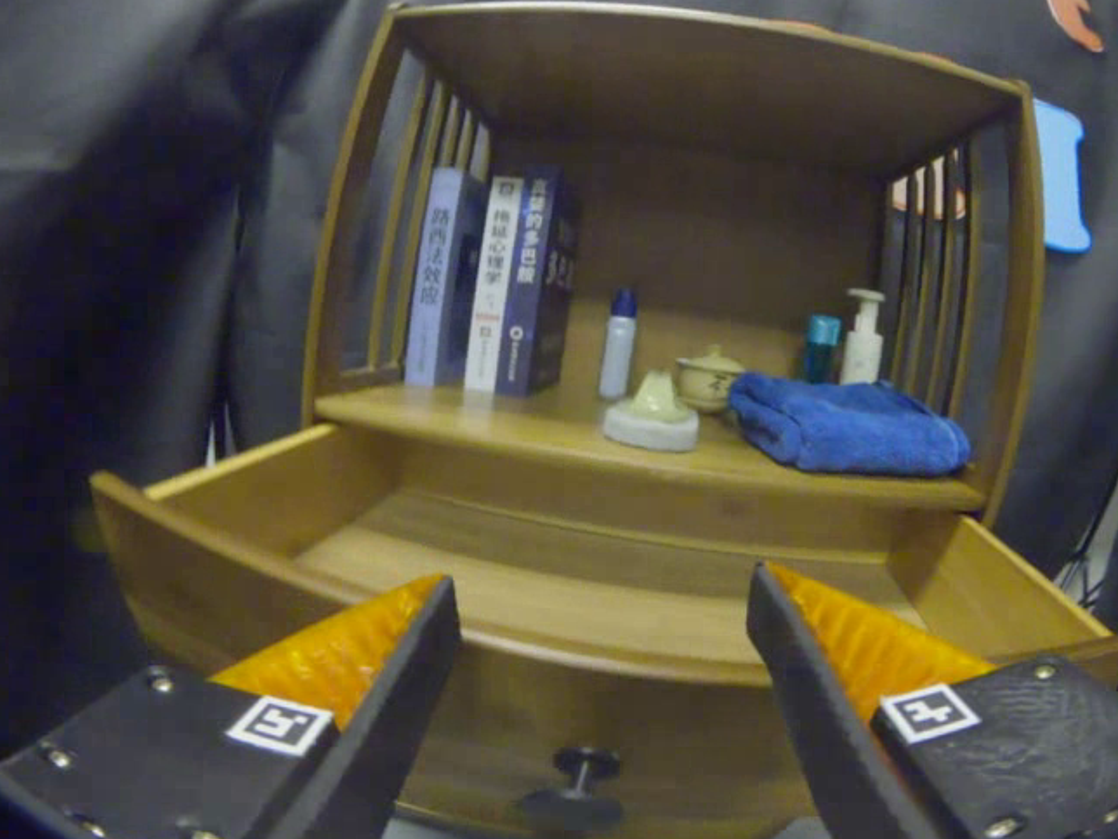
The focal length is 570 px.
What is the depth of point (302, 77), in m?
0.638
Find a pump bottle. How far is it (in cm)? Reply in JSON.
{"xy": [863, 336], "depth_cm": 61.0}
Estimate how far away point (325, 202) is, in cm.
68.3
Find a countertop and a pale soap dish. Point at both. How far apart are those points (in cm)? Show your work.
Countertop: at (523, 428), depth ≈ 43.7 cm
Pale soap dish: at (653, 417), depth ≈ 42.8 cm
Offset in the image plane ≈ 10.1 cm
Depth offset = 43.7 - 42.8 = 0.9 cm
Straight-line distance = sqrt(offset in the image plane^2 + depth offset^2) = sqrt(10.1^2 + 0.9^2) = 10.1 cm
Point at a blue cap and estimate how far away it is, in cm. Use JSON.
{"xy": [625, 306], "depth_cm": 62.4}
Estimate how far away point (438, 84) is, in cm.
54.2
